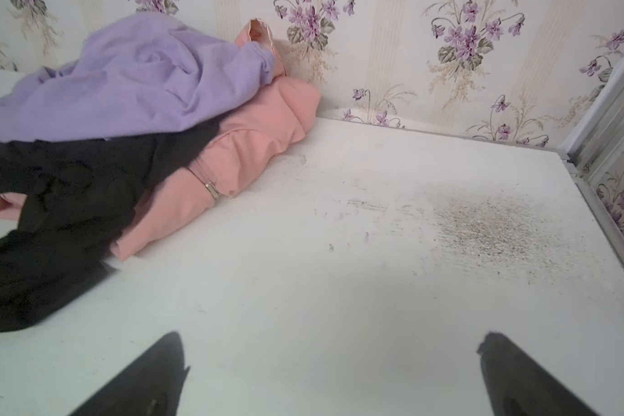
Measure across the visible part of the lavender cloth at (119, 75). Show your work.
Real span: about 27.2 cm
Opposite edges: (16, 84), (275, 62)
Span in the image = sqrt((275 - 16)^2 + (84 - 62)^2) = 260 px
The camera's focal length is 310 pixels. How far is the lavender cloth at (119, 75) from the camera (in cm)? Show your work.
Distance from the camera = focal length * real span / span in the image = 310 * 27.2 / 260 = 32.4 cm
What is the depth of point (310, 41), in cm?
44.8
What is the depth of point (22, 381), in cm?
22.0
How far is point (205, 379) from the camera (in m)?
0.225
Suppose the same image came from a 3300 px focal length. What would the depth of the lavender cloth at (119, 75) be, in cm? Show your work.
Distance from the camera = focal length * real span / span in the image = 3300 * 27.2 / 260 = 345.2 cm
